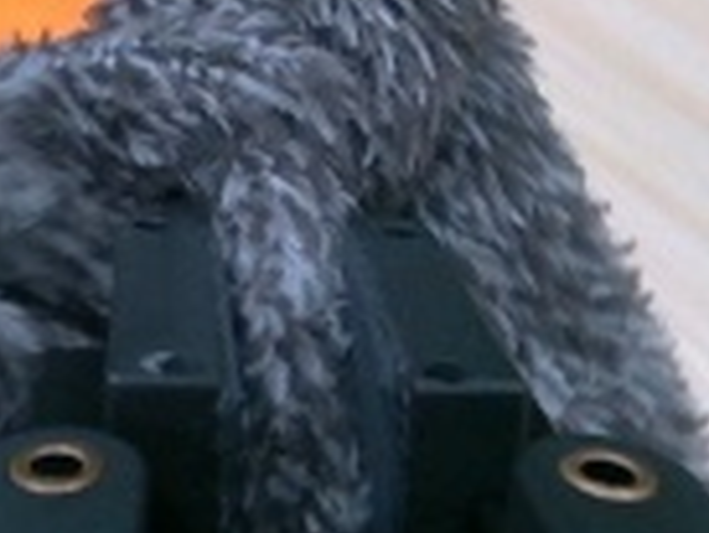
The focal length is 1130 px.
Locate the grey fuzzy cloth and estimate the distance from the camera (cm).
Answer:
[276, 230], 8.8 cm

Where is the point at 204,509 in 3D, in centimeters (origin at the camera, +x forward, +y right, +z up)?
(7.1, -1.0, -1.5)

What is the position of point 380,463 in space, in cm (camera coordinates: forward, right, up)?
(7.8, 0.1, -1.3)

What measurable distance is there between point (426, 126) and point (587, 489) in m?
0.038

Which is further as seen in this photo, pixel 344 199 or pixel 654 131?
pixel 654 131

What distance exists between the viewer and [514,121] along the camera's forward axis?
0.104 metres

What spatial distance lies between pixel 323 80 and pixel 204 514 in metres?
0.039

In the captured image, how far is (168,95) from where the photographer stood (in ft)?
0.286

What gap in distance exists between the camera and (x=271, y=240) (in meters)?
0.087

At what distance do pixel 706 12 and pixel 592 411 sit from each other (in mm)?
236

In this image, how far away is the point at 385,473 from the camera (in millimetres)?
78

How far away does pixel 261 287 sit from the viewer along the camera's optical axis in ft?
0.280

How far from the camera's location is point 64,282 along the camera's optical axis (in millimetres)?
87

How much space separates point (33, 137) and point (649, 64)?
0.235 meters

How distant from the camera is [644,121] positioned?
10.99 inches

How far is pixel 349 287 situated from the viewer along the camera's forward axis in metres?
0.087
